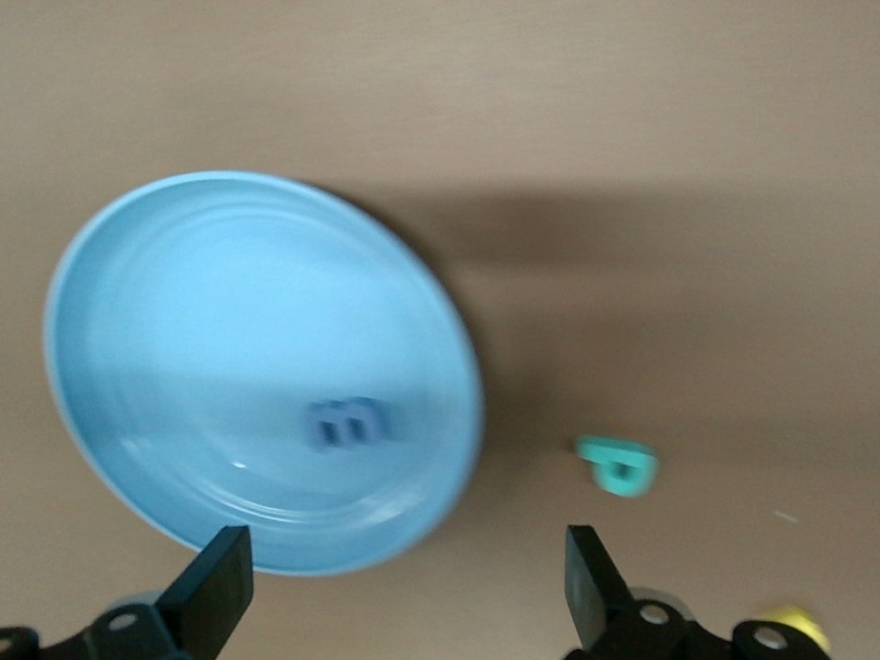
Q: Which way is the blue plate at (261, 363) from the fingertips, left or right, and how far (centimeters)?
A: Left 7.6 cm
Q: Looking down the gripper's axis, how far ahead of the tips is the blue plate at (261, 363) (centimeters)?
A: 9.2 cm
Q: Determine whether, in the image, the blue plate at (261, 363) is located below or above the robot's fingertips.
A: Above
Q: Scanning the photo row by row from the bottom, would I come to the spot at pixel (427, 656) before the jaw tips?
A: Yes
